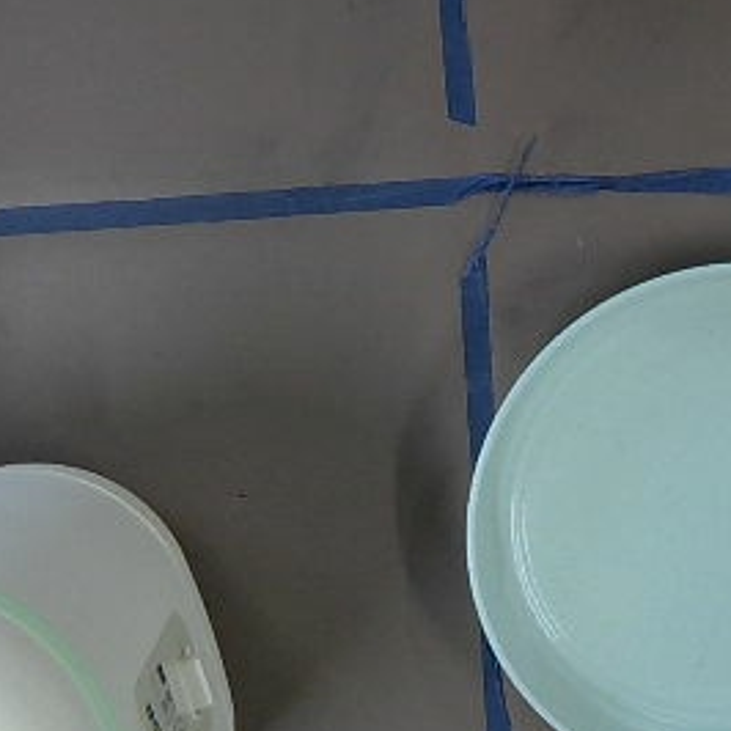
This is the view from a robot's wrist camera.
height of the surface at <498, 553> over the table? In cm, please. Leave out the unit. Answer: 1.8
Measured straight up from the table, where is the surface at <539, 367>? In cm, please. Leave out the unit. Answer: 2.2
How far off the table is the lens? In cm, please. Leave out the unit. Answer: 46.5
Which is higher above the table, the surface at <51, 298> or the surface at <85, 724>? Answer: surface at <85, 724>
